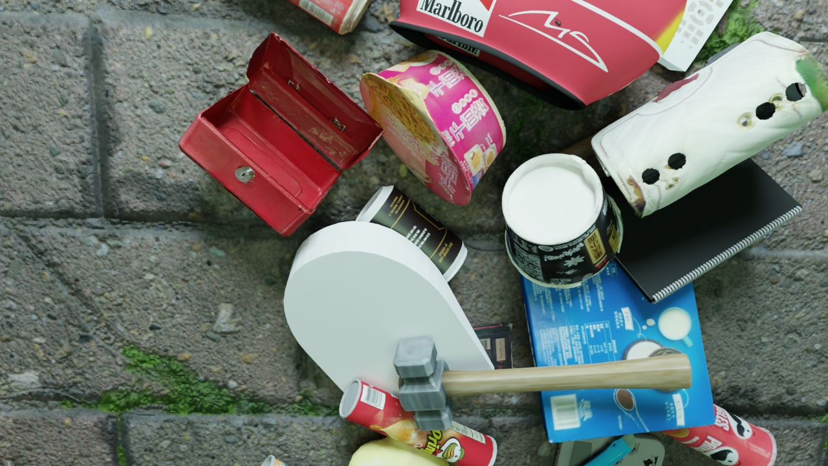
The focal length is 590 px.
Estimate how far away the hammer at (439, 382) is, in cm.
67.6
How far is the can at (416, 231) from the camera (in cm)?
72.0
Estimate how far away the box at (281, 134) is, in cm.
65.5
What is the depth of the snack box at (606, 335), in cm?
72.8
